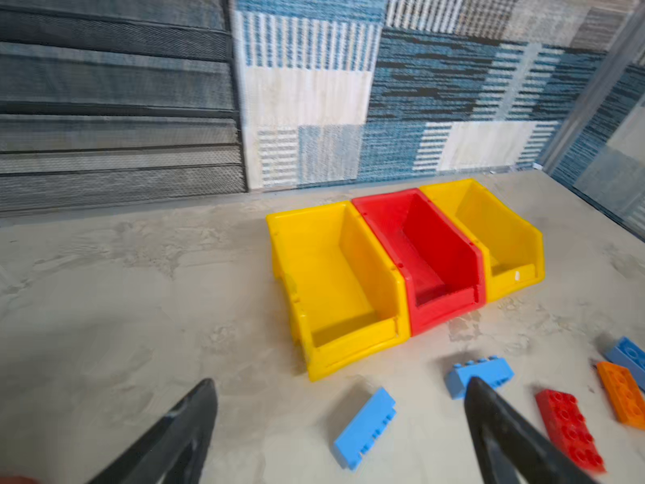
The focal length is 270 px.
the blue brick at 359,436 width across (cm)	2.6
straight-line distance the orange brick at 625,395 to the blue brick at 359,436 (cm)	31.9
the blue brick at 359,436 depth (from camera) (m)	0.230
